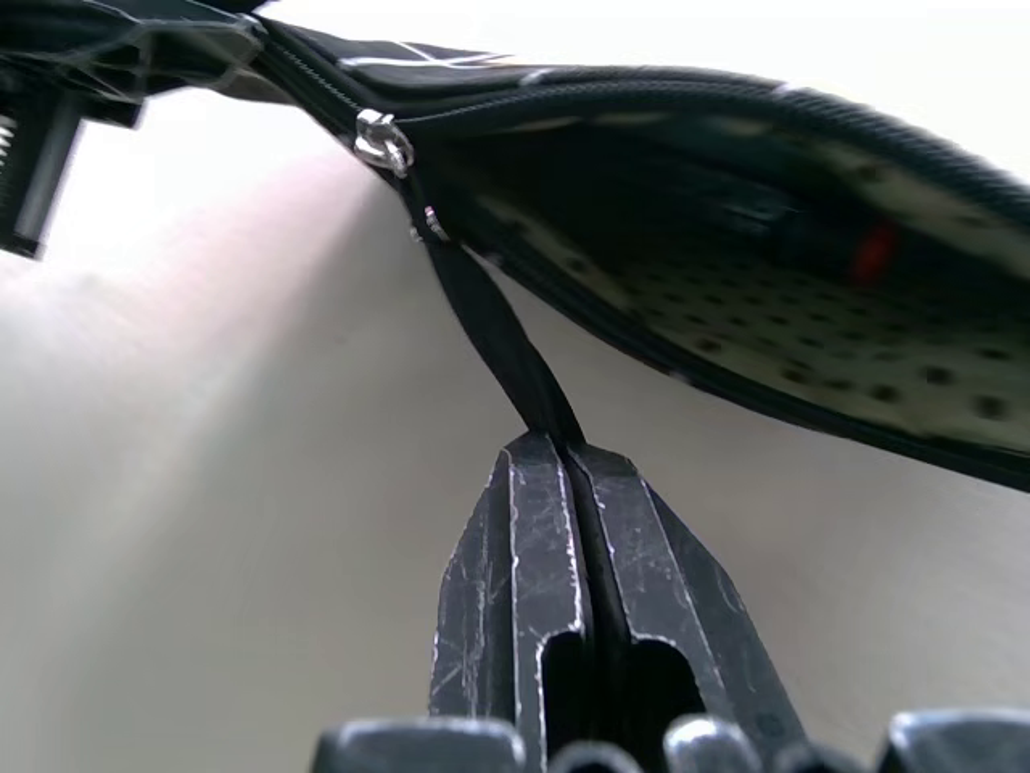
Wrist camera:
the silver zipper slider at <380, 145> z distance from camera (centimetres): 10.6
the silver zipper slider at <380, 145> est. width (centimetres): 1.1
